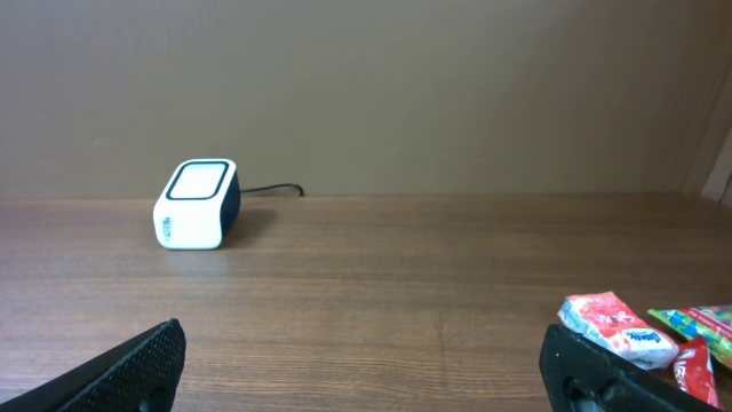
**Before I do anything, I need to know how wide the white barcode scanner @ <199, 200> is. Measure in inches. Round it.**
About 4 inches

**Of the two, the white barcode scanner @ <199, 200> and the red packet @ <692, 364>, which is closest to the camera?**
The red packet

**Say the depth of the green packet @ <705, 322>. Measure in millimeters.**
About 315 millimeters

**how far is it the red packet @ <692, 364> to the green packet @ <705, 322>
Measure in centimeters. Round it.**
About 5 centimeters

